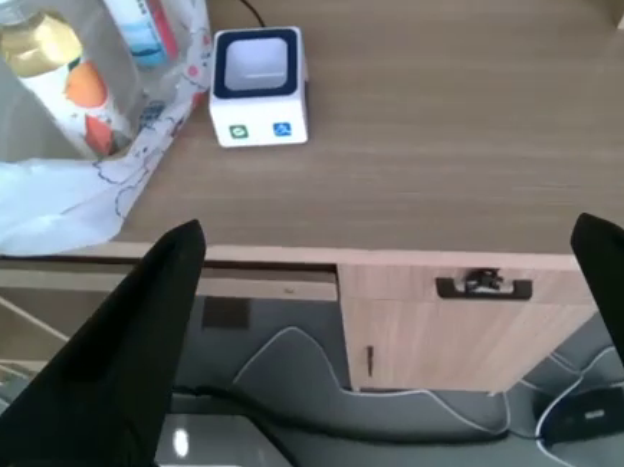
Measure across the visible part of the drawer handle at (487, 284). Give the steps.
True size ≈ 10.0 cm
Edges: (436, 284), (531, 284)
Size in pixels = 531 - 436 = 95 px
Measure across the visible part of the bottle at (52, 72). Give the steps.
True size ≈ 5.7 cm
Edges: (30, 90), (83, 49)
Size in pixels = sqrt((83 - 30)^2 + (90 - 49)^2) = 67 px
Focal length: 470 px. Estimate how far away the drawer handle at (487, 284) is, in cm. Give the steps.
Distance from the camera = focal length * true size / size in pixels = 470 * 10.0 / 95 = 49.5 cm
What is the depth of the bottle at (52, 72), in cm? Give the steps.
Distance from the camera = focal length * true size / size in pixels = 470 * 5.7 / 67 = 40.0 cm
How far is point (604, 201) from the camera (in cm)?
47.7
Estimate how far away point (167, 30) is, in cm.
50.7
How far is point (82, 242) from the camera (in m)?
0.445
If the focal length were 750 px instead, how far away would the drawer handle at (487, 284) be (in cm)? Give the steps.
Distance from the camera = focal length * true size / size in pixels = 750 * 10.0 / 95 = 78.9 cm
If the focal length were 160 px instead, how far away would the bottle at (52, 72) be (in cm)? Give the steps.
Distance from the camera = focal length * true size / size in pixels = 160 * 5.7 / 67 = 13.6 cm
